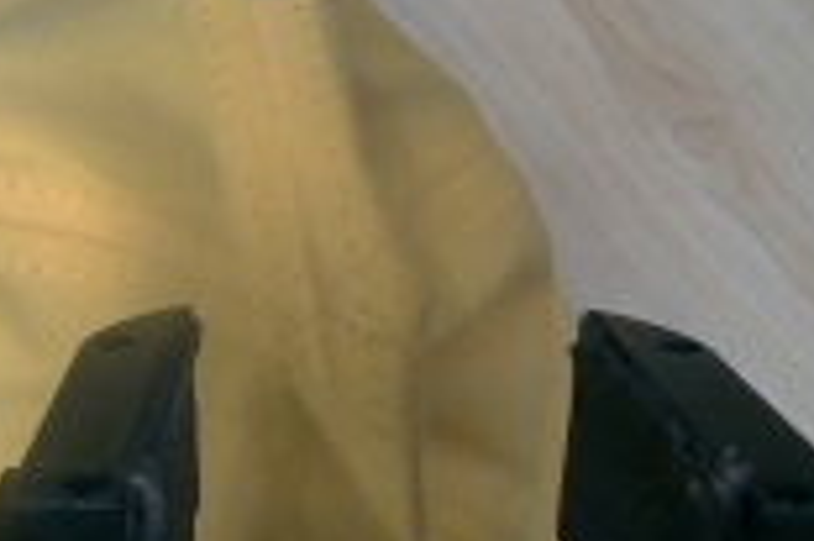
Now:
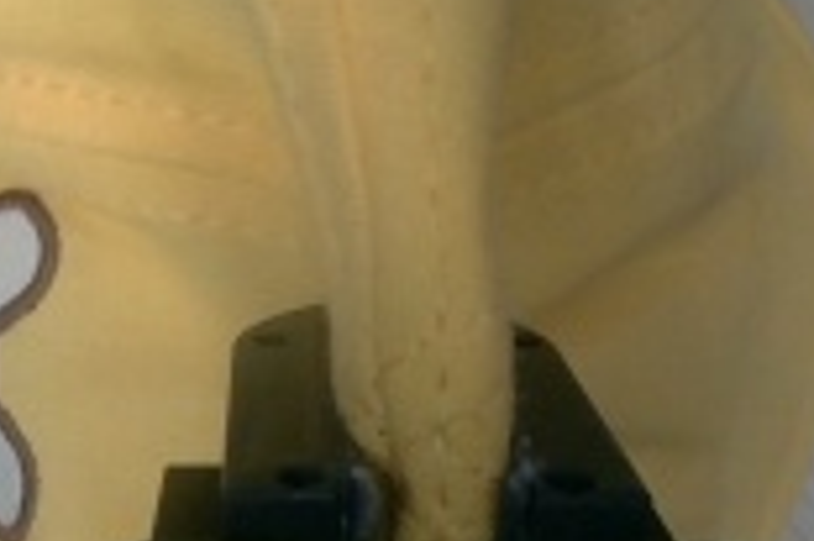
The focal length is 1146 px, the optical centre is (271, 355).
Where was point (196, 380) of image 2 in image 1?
hidden
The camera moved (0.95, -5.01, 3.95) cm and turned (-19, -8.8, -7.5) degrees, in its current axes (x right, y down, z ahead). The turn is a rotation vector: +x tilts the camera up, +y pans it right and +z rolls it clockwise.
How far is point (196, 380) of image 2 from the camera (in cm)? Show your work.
Same point in image 1: hidden, so can't triangulate
Estimated depth: about 12.9 cm
